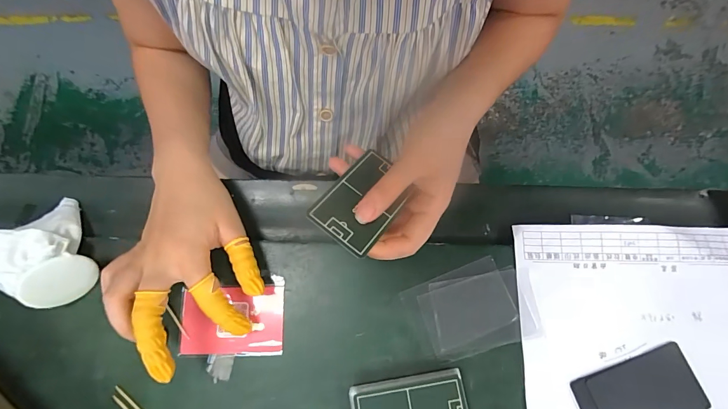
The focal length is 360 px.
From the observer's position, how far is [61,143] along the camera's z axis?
1.15 m

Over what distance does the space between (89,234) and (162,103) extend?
0.14 metres

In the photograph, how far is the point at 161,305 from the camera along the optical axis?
0.853 ft

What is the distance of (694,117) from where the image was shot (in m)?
1.17

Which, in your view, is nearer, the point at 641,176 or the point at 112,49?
the point at 641,176

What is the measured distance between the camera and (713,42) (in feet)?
4.00

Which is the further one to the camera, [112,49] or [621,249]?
[112,49]

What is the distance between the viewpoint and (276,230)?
339mm

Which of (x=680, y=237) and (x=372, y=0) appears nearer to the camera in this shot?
(x=372, y=0)

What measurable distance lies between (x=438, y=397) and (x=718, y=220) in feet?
1.02

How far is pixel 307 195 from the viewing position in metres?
0.34

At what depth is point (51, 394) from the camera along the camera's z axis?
0.977ft

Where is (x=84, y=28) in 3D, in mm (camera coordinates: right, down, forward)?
(-978, -614, 1255)

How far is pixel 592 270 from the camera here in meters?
0.31

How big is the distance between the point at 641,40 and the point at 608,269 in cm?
132.2

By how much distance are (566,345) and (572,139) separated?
1.05 metres

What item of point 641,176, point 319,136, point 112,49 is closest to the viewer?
point 319,136

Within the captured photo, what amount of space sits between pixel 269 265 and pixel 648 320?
0.33 m

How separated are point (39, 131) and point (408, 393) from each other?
1467mm

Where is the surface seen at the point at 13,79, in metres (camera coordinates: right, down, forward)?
(-1.176, -0.419, 1.205)

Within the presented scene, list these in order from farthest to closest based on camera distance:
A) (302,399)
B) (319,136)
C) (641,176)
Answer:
(641,176), (319,136), (302,399)

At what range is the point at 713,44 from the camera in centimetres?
121.9

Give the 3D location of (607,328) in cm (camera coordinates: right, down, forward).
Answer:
(20.3, 10.3, 29.9)
